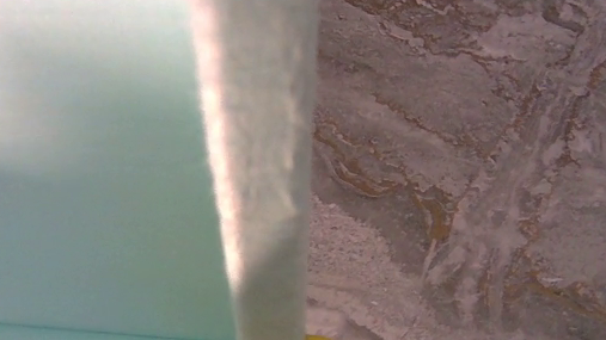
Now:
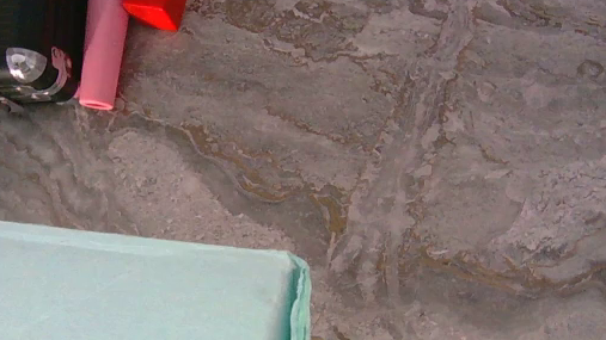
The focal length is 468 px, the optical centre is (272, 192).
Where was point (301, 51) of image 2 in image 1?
[420, 41]
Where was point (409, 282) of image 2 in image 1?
[514, 307]
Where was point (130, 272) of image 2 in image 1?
moved
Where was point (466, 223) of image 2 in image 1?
[585, 253]
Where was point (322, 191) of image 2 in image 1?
[426, 193]
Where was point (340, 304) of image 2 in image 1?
[432, 320]
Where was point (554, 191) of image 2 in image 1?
out of view
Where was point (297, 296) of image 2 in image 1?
moved
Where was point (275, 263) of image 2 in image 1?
moved
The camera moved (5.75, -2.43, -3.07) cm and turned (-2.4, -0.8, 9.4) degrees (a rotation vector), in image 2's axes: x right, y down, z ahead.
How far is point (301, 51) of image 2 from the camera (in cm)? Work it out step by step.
Same point in image 1: (420, 41)
Lens distortion: small
Corrected for the turn = (420, 41) rotated by (2.4, 0.8, -9.4) degrees = (401, -5)
Disparity in x = 401 − 301 = 100 px
Pixels from centre = 401 − 272 = 129 px
Depth = (focal length × move right − pixels from centre × move ahead) / disparity = (468 × 5.75 − 129 × (-3.07)) / 100 = (2691 − (-396.03)) / 100 = 3087.03 / 100 = 30.9 cm
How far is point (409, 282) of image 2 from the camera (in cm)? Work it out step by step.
Same point in image 1: (514, 307)
Lens distortion: small
Corrected for the turn = (514, 307) rotated by (2.4, 0.8, -9.4) degrees = (534, 246)
Disparity in x = 534 − 409 = 125 px
Pixels from centre = 534 − 272 = 262 px
Depth = (focal length × move right − pixels from centre × move ahead) / disparity = (468 × 5.75 − 262 × (-3.07)) / 125 = (2691 − (-804.34)) / 125 = 3495.34 / 125 = 28.0 cm
